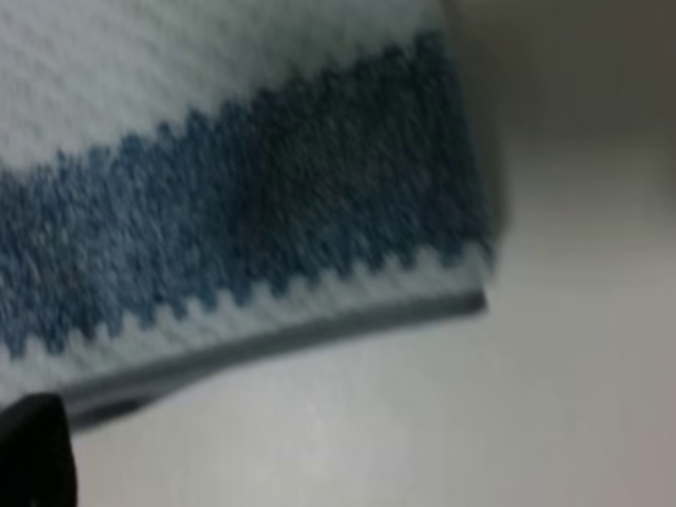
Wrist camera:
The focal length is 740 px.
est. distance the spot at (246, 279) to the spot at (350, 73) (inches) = 2.2
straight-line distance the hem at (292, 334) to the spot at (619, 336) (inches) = 3.2
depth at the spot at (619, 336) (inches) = 7.1
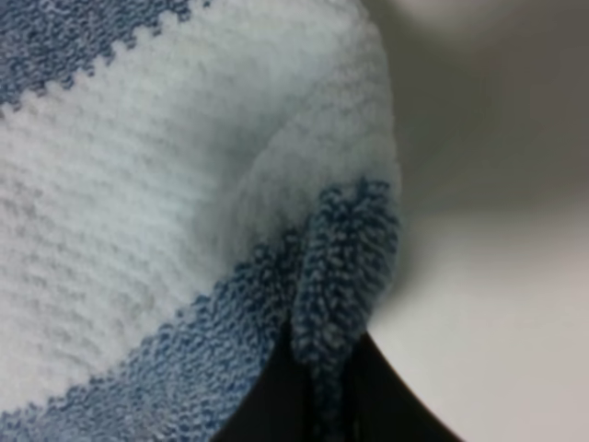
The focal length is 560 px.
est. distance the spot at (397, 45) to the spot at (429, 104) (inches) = 0.7
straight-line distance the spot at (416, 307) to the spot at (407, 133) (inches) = 2.0
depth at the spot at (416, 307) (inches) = 6.5
